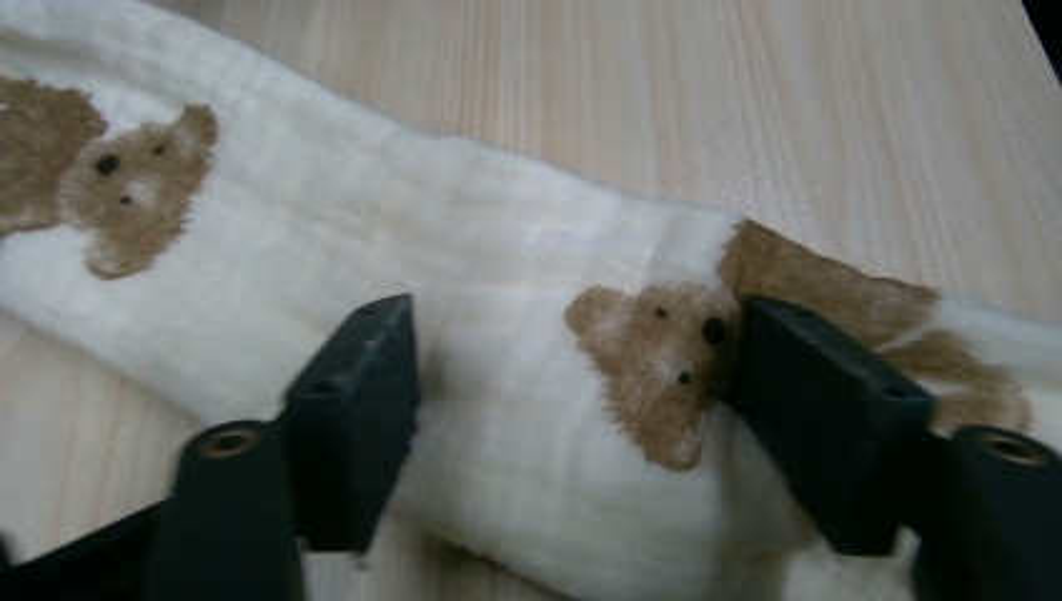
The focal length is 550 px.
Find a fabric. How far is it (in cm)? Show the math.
Location: (226, 206)
Endpoints: (422, 526), (549, 168)
Size in pixels = √((549 − 422)² + (526 − 168)²) = 380 px
Real size ≈ 6.8 cm
Depth = focal length × real size / size in pixels = 550 × 6.8 / 380 = 9.8 cm
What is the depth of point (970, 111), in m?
0.135
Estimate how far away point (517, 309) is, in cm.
9.3
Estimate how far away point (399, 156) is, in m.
0.104
